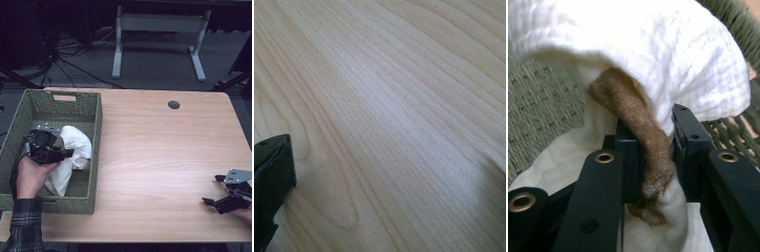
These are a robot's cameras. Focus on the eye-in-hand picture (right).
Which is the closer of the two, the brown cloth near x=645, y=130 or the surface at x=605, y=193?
The surface at x=605, y=193.
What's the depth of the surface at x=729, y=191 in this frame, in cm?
6.1 centimeters.
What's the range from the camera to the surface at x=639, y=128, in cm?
8.5 centimeters.
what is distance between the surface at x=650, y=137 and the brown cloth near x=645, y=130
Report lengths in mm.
3 millimeters.
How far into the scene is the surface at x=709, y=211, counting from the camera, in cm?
7.7 centimeters.
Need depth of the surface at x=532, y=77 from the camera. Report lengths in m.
0.200 meters.
